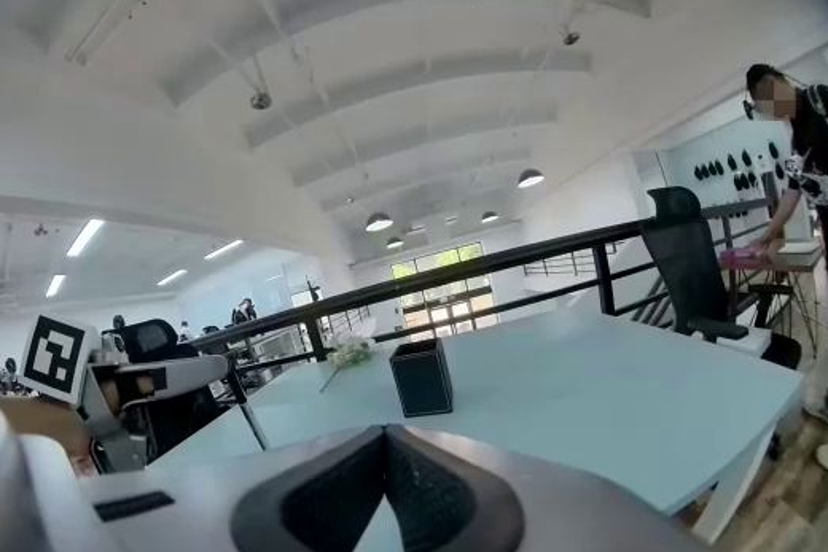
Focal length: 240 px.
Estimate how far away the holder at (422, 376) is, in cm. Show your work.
Actual size: about 9.9 cm
Opposite edges: (395, 384), (450, 373)
Size in the image = sqrt((450 - 395)^2 + (384 - 373)^2) = 56 px
Distance = focal length * actual size / size in the image = 240 * 9.9 / 56 = 42.4 cm
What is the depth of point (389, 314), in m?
7.614
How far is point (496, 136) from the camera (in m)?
4.336
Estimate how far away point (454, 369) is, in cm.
60.9
